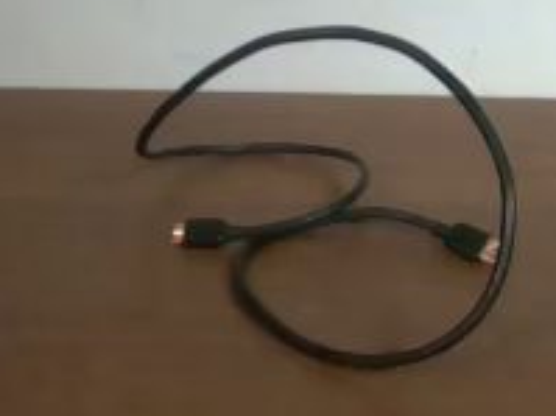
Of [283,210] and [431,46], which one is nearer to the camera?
[283,210]

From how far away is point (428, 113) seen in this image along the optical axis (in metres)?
0.60

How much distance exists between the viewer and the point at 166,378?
0.37 meters

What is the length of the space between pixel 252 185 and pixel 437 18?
18.7cm

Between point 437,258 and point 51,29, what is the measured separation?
310mm

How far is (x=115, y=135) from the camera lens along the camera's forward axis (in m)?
0.56

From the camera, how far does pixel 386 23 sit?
0.60 meters

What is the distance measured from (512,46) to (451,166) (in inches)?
4.94

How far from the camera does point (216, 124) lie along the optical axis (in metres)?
0.58

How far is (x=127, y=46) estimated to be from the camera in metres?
0.61

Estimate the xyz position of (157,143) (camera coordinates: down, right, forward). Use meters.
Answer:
(-0.039, -0.072, 0.552)

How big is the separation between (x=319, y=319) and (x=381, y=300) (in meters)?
0.03

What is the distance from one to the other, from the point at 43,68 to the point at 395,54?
0.24m

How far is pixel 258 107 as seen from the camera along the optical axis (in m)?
0.60

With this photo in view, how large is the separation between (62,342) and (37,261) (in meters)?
0.07

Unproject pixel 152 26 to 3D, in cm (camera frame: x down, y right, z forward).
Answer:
(-12.0, -8.2, 60.4)

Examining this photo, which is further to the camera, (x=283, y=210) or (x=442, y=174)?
(x=442, y=174)

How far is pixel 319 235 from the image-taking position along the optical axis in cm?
46.8

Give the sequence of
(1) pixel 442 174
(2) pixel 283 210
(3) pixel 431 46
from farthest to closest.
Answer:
(3) pixel 431 46
(1) pixel 442 174
(2) pixel 283 210

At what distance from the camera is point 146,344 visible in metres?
0.39

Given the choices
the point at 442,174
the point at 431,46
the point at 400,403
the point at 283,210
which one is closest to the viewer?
the point at 400,403

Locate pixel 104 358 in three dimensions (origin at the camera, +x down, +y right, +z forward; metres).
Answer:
(0.063, -0.072, 0.381)
